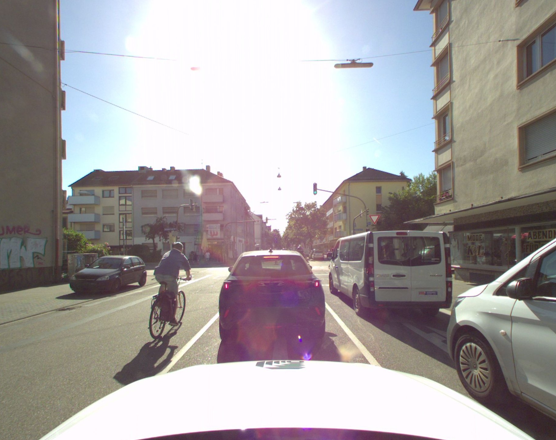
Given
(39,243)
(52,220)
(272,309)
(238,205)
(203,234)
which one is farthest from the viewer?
(238,205)

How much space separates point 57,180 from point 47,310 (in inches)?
356

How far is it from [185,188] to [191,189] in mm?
943

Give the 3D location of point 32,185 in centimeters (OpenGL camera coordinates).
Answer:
(-1087, 145, -1325)

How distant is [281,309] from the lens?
14.5ft

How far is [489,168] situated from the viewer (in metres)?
11.8

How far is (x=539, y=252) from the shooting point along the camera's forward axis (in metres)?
2.49

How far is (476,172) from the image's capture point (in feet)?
41.2

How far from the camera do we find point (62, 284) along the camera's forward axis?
13720mm

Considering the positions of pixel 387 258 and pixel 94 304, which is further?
pixel 94 304

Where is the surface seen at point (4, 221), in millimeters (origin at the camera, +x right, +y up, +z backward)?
(-10881, -87, -11750)

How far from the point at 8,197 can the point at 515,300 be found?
1614 centimetres

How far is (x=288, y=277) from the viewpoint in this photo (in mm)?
4635

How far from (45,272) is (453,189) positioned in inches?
768

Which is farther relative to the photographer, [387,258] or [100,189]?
[100,189]

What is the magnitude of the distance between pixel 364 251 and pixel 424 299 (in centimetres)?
158

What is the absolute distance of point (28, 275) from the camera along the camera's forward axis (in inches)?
499

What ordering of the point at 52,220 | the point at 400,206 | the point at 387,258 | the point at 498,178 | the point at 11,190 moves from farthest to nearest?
1. the point at 400,206
2. the point at 52,220
3. the point at 11,190
4. the point at 498,178
5. the point at 387,258

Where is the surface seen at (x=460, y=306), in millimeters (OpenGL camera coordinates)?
(2055, -960, -3257)

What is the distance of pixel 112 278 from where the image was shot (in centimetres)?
1131

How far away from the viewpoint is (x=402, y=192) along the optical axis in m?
47.4

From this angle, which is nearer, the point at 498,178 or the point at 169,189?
the point at 498,178

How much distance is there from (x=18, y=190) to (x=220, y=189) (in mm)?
35813
